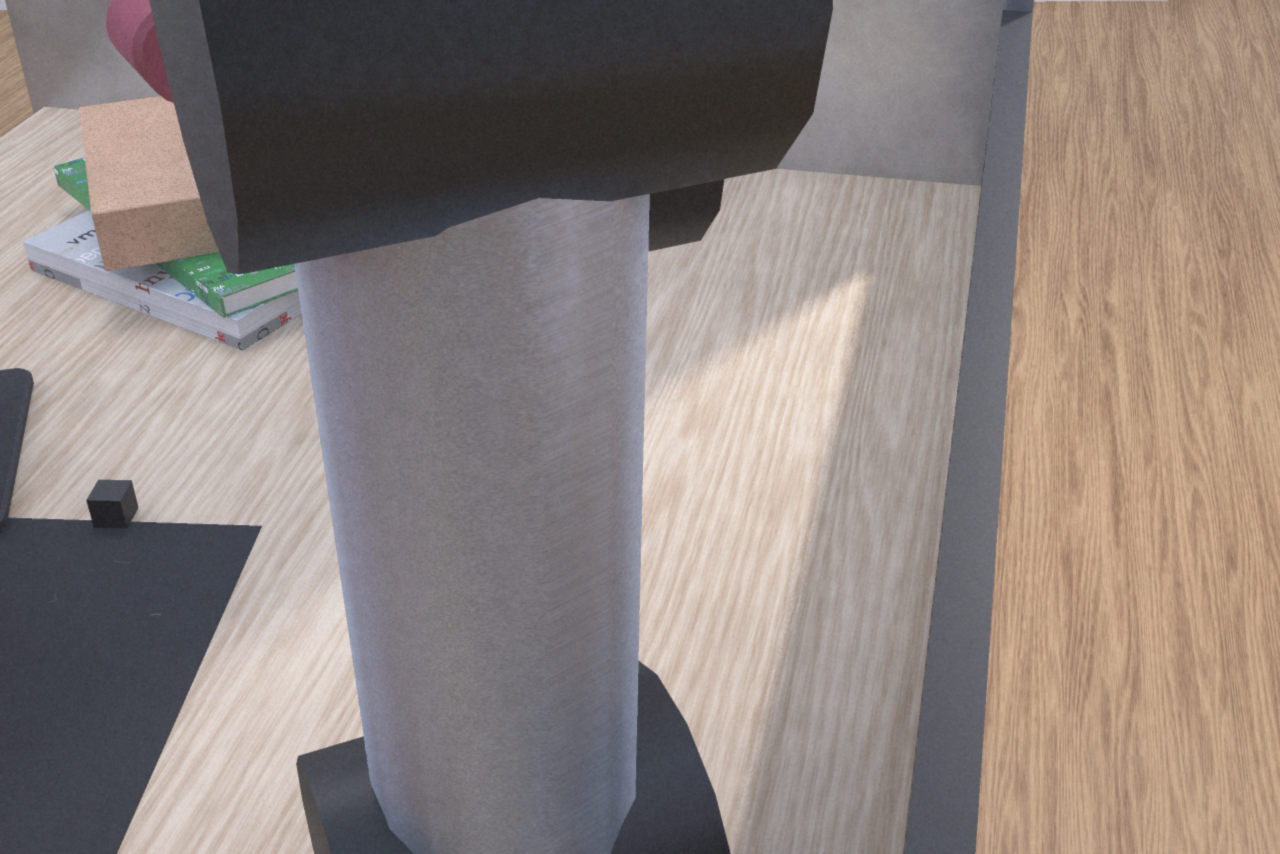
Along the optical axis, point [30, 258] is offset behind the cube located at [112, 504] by 235 mm.
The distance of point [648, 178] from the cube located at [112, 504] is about 555 mm.
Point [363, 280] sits 308 mm from the camera.
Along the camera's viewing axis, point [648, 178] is 303 mm out.
